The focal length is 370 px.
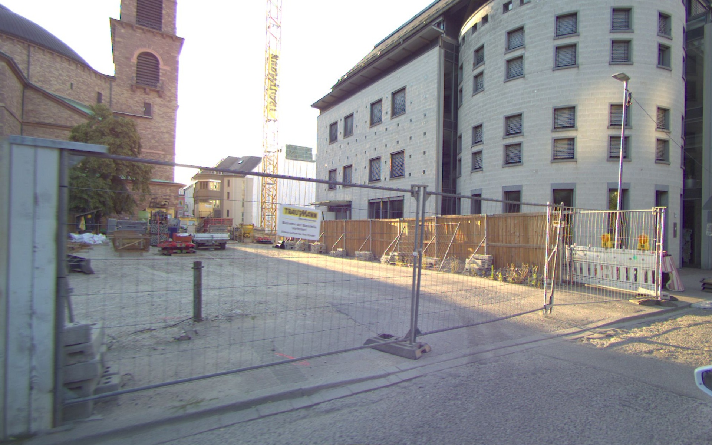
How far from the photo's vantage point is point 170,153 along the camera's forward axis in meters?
54.9

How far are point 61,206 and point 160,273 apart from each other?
28.1 feet

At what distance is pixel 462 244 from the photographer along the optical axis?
13400 millimetres

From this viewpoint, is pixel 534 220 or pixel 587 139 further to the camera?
pixel 587 139

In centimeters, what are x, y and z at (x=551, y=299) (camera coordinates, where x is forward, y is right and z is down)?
(767, 405, 151)

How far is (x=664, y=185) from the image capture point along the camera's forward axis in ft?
48.4

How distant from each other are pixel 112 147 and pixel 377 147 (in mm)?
23596

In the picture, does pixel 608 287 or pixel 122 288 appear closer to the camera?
pixel 122 288

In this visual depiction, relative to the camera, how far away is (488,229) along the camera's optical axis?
12.3 meters

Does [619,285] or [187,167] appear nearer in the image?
[187,167]

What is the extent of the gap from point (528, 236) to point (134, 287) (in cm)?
1053

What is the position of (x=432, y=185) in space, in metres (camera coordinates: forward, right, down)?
(19.19, 3.86, -1.98)

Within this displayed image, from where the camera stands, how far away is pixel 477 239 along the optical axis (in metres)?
12.8

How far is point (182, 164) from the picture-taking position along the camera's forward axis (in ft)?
9.88

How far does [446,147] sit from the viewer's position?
23533 mm

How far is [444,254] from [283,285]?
7.70 metres

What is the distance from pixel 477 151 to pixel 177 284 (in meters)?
14.3

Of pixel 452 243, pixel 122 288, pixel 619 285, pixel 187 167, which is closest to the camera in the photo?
pixel 187 167

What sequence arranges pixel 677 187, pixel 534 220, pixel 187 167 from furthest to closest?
pixel 677 187 > pixel 534 220 > pixel 187 167

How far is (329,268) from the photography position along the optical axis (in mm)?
11481

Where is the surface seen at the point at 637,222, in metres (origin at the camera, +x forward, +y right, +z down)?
(14.34, 10.96, -0.09)

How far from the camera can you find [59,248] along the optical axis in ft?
8.59

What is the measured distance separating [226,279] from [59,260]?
6.69 metres
